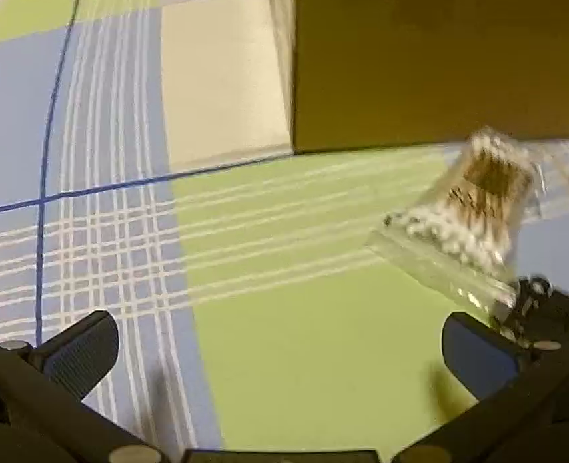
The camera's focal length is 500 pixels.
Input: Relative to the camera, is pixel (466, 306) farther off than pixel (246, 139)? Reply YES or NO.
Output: NO
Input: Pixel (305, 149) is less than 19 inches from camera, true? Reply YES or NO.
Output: YES
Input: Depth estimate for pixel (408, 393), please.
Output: Maybe 7.5 inches.
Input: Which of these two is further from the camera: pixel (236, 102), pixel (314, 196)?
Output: Pixel (236, 102).
